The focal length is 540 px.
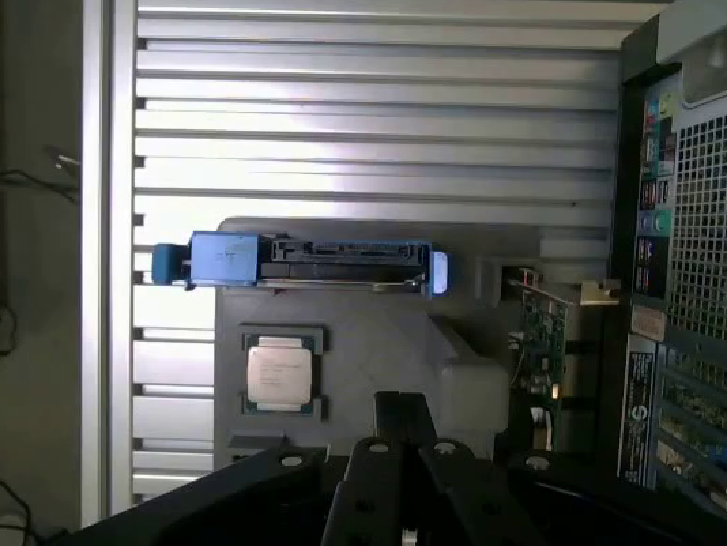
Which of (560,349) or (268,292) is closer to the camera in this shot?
(560,349)

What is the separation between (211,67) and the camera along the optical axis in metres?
0.360

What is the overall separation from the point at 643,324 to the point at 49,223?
122.9 centimetres

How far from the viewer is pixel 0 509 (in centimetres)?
124.4

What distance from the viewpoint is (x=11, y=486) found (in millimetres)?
1238

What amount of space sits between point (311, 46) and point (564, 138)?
0.600 ft

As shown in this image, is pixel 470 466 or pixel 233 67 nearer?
pixel 470 466

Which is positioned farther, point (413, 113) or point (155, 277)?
point (413, 113)

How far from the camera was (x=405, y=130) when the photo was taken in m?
0.363

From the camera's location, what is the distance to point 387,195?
36.7cm

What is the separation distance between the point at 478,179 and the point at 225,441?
25.0cm

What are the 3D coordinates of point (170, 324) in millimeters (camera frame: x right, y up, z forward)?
(-135, -36, 373)

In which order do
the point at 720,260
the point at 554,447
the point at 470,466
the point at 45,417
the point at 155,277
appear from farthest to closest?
the point at 45,417 > the point at 554,447 > the point at 720,260 > the point at 155,277 > the point at 470,466

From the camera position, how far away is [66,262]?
46.80 inches

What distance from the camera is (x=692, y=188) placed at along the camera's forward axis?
290mm

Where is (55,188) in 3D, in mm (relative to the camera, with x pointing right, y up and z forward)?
(-375, 103, 638)

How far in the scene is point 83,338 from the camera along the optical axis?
14.63 inches

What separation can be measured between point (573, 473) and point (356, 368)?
267 mm

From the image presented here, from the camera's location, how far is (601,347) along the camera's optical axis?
1.190 ft

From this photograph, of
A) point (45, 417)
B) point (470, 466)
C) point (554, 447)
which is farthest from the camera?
point (45, 417)

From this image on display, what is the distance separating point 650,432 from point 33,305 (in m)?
1.263

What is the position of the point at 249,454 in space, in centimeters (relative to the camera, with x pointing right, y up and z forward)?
(-7.4, -11.7, 34.8)

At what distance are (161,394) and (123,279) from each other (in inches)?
3.35
